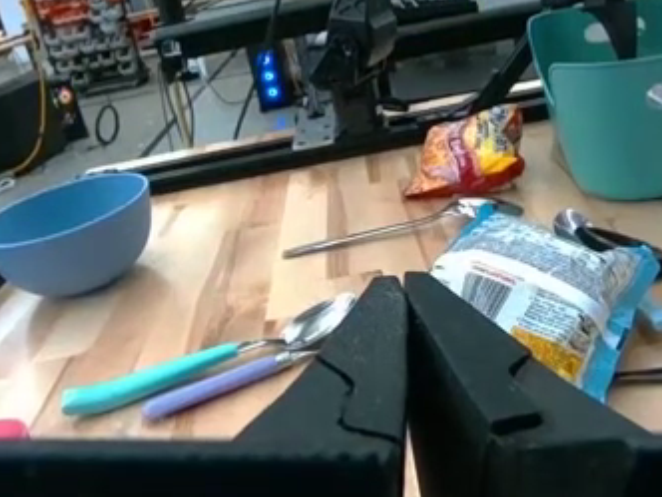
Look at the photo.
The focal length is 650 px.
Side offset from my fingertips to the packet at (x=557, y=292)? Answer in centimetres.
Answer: right by 9.9 cm
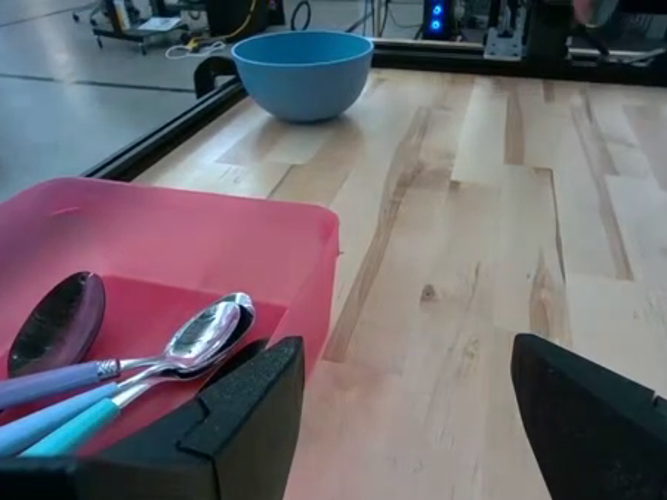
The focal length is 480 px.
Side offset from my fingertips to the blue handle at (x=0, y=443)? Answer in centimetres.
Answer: left by 15.8 cm
